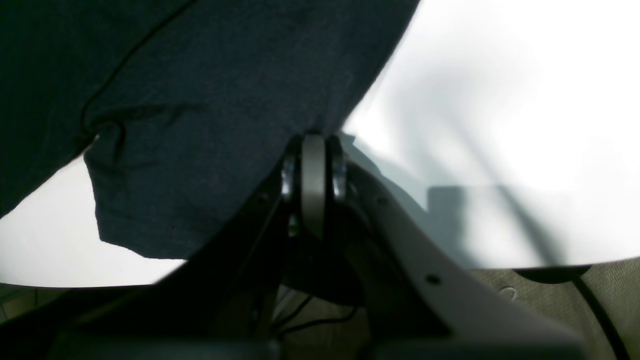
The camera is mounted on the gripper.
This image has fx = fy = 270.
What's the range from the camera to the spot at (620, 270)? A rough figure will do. around 0.66 m
